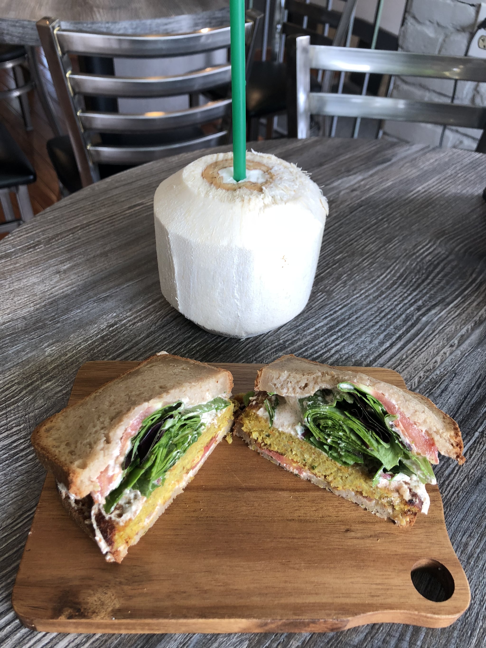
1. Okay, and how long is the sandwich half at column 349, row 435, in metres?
Somewhere around 0.129 m.
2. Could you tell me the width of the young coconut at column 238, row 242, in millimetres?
About 111 mm.
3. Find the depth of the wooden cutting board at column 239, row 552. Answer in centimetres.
It's about 37.2 cm away.
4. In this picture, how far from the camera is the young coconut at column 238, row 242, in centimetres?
Around 40.8 cm.
